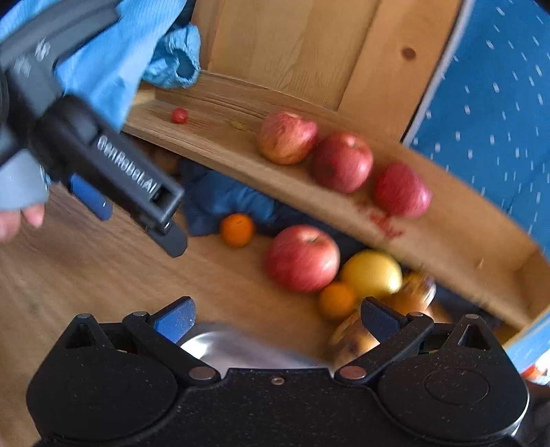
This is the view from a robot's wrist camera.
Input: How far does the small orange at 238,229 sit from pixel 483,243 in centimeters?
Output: Best guess: 34.3 cm.
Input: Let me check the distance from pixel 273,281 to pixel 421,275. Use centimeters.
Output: 16.1 cm
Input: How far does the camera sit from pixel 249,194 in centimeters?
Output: Approximately 26.6 cm.
